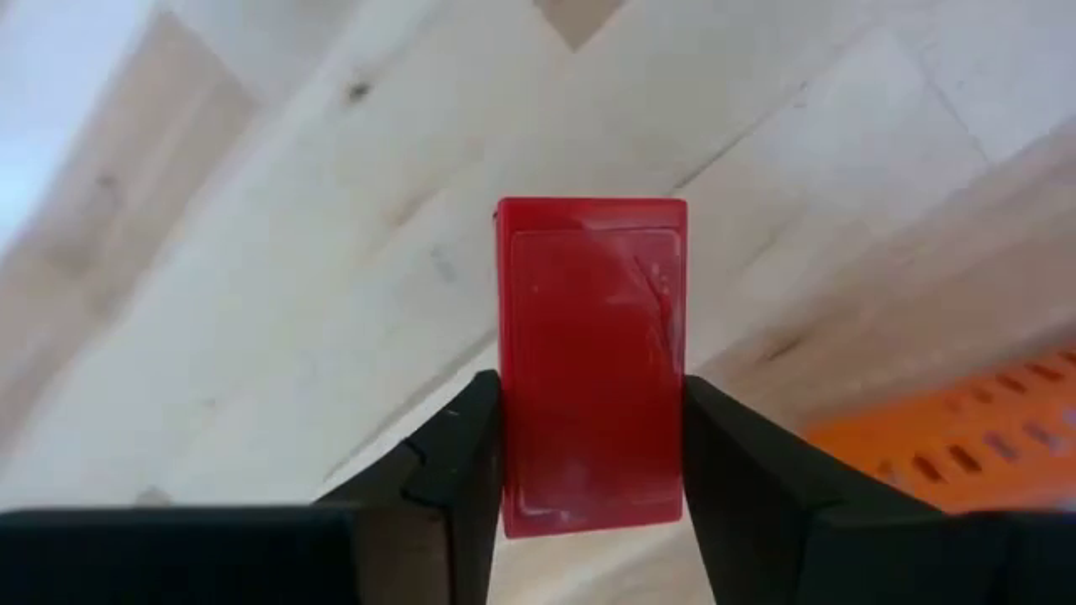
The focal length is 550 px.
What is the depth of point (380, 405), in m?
0.182
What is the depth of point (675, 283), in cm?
9.6
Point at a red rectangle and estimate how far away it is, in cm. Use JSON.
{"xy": [592, 252], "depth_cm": 9.4}
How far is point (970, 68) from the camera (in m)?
0.123
